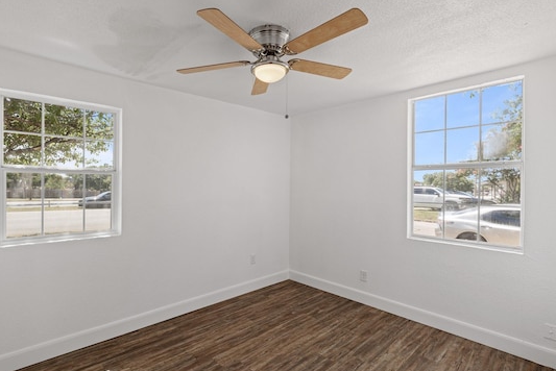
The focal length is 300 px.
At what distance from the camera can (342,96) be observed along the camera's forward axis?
146 inches

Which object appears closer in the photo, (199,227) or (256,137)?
(199,227)

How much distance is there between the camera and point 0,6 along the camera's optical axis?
67.9 inches

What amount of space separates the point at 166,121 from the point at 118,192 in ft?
3.03

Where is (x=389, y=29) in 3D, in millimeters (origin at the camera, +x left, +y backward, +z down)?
(-751, -2151, -1061)

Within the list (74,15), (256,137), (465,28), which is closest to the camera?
(74,15)

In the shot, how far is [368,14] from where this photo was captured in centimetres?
195

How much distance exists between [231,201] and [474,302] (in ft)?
9.24

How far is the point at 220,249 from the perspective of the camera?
12.5 ft

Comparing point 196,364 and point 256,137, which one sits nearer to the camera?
point 196,364

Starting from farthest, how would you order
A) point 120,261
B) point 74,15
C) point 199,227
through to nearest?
point 199,227 > point 120,261 > point 74,15

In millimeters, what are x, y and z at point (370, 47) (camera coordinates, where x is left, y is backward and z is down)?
(-699, -2400, -1055)

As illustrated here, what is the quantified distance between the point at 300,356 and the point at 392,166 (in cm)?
231

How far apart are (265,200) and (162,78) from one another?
2.15 metres

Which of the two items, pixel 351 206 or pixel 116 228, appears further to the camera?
pixel 351 206

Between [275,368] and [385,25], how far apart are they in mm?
2697

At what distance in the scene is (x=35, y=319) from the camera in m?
2.36

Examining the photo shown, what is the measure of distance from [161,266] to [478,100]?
3.68m

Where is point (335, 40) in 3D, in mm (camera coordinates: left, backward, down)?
(-405, -2249, -1050)

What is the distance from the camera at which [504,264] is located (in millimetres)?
2902

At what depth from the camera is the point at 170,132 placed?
3.29m

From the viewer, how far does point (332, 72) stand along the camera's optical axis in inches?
85.7

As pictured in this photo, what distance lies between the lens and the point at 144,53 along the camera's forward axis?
93.9 inches
